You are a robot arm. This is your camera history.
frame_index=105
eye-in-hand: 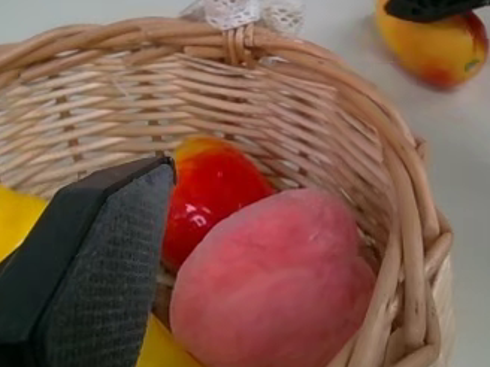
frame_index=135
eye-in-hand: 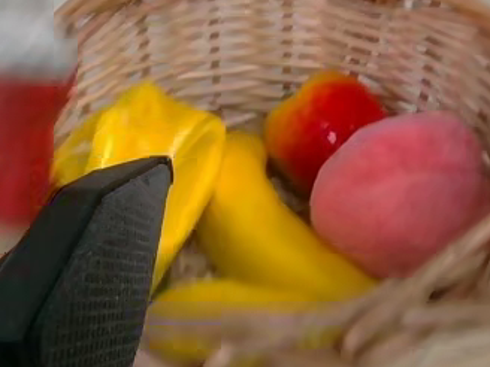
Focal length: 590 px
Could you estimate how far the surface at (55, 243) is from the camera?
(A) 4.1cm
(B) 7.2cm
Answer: B
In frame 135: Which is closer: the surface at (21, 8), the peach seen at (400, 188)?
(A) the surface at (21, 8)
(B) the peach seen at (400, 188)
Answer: A
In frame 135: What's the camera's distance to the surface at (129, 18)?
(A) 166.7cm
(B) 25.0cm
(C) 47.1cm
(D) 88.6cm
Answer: B
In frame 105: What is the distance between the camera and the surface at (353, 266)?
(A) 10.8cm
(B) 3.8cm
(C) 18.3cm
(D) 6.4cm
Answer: C
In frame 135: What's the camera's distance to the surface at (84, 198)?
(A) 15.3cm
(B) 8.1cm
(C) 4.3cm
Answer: B
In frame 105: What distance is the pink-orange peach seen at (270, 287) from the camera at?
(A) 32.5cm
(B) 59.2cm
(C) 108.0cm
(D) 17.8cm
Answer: D
